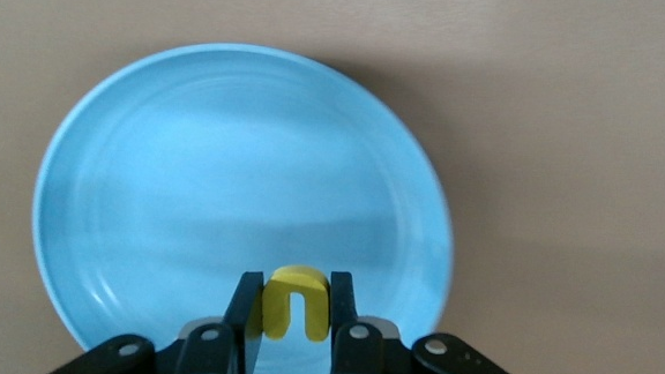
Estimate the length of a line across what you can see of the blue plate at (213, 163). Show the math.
Physical size: about 18.8 cm
Edges: (35, 199), (440, 189)
Size in pixels = sqrt((440 - 35)^2 + (199 - 189)^2) = 405 px
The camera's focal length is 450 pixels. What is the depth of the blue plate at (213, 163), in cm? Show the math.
Depth = focal length * physical size / size in pixels = 450 * 18.8 / 405 = 20.9 cm
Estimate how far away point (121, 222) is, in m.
0.228
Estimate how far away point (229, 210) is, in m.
0.225
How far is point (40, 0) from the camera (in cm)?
21.2
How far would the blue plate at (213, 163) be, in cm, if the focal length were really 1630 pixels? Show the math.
Depth = focal length * physical size / size in pixels = 1630 * 18.8 / 405 = 75.7 cm
